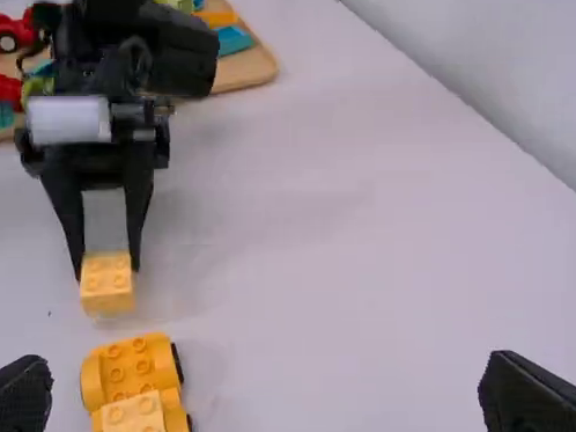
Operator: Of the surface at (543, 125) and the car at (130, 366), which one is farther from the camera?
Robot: the surface at (543, 125)
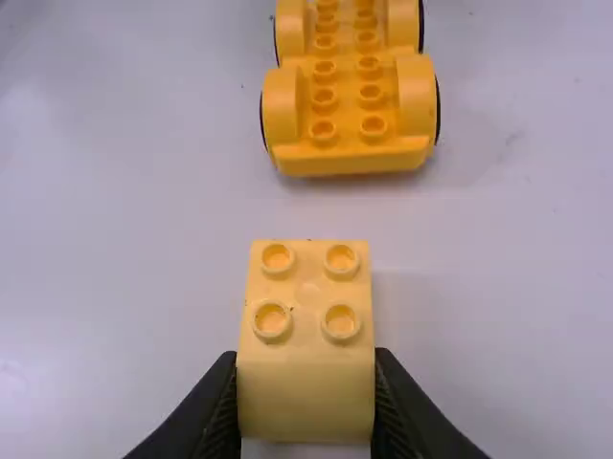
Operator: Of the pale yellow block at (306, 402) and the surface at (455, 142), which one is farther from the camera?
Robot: the surface at (455, 142)
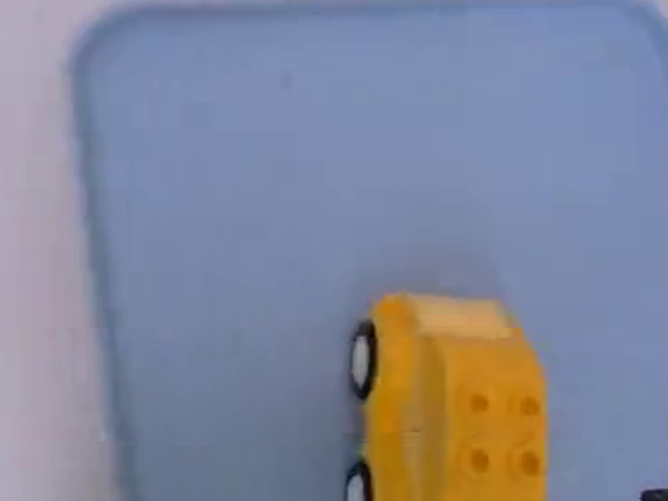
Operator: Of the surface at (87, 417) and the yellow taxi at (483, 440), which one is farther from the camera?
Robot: the surface at (87, 417)
